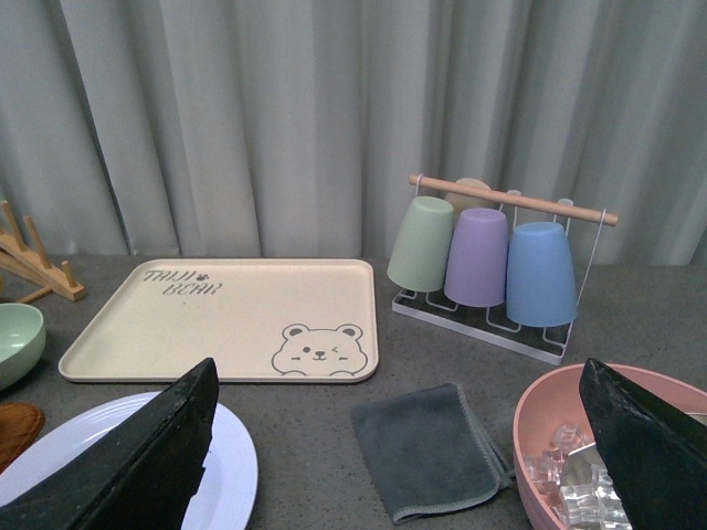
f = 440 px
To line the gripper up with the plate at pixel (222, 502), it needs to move 5 inches to the left.
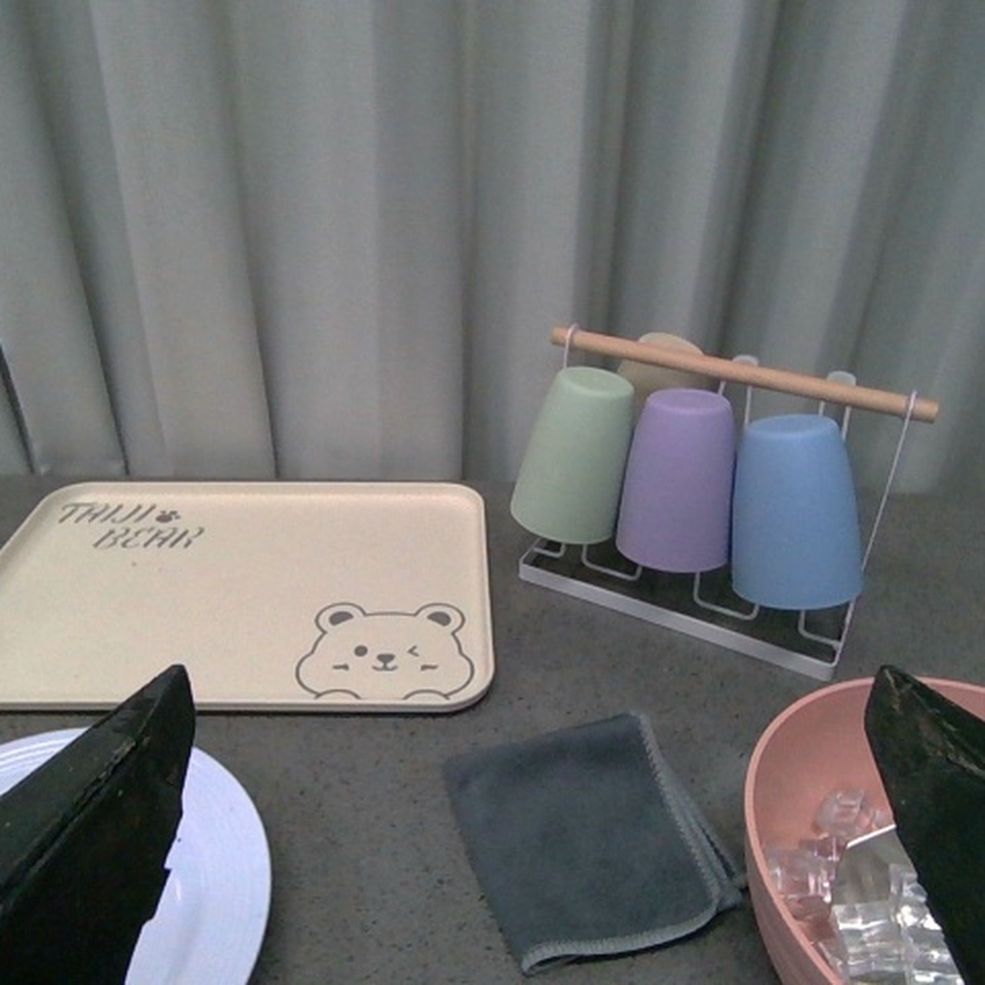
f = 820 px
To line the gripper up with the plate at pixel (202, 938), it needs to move 5 inches to the left.
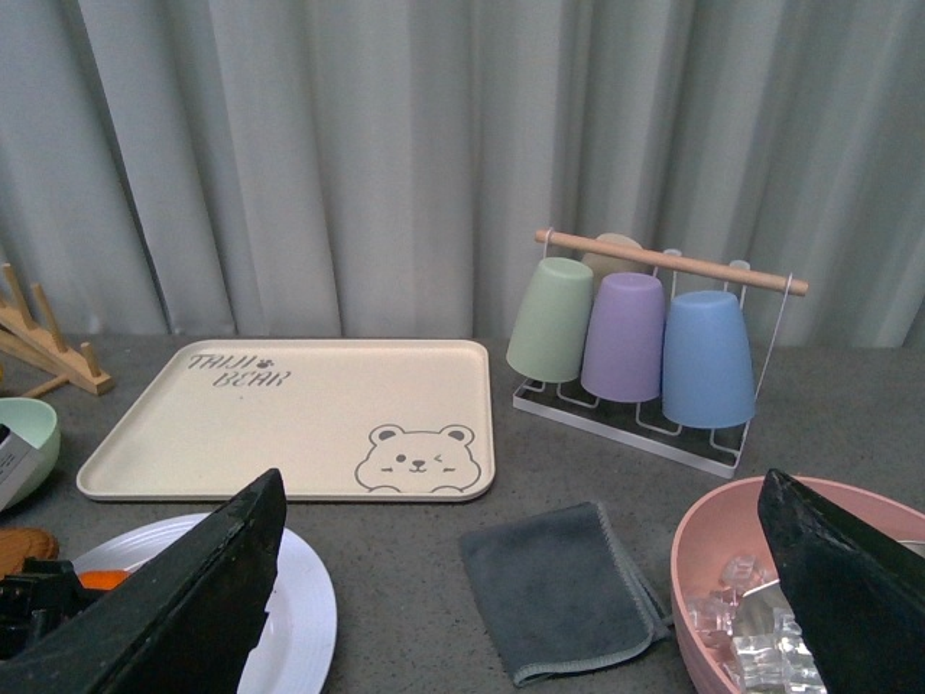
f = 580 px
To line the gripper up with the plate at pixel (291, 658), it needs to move 5 inches to the left.
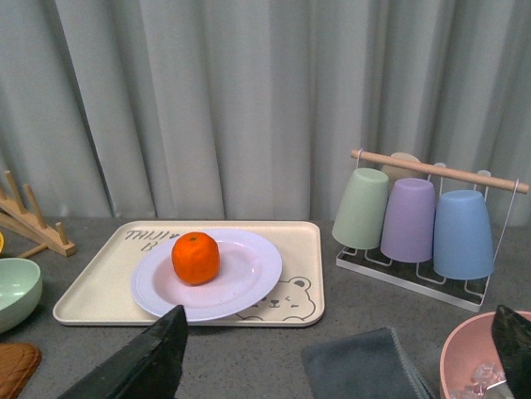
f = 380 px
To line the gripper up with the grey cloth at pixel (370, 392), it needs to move 3 inches to the right.
